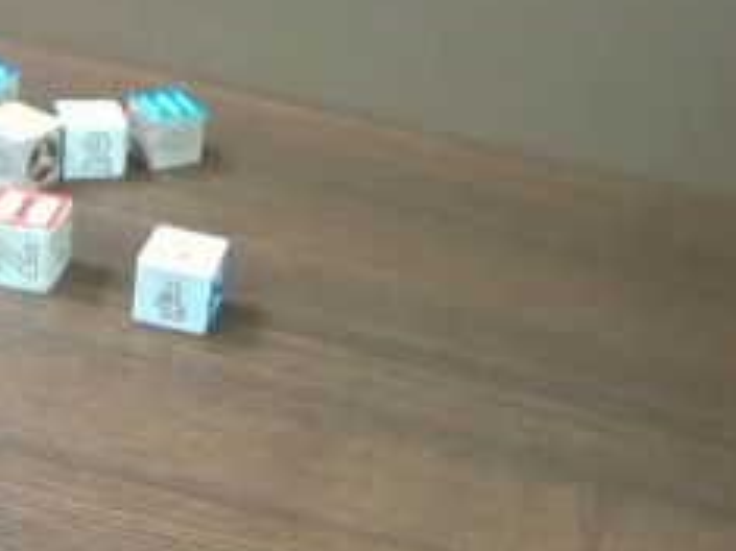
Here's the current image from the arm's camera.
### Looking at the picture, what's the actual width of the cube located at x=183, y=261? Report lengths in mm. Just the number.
34

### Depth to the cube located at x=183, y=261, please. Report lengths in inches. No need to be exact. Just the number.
16

